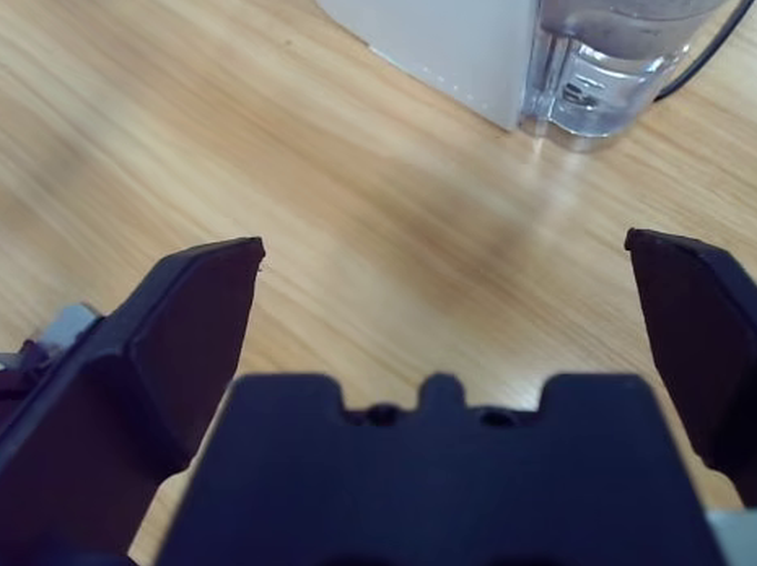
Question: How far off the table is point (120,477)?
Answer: about 246 millimeters

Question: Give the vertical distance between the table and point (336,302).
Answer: about 0 millimeters

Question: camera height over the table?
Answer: about 321 millimeters

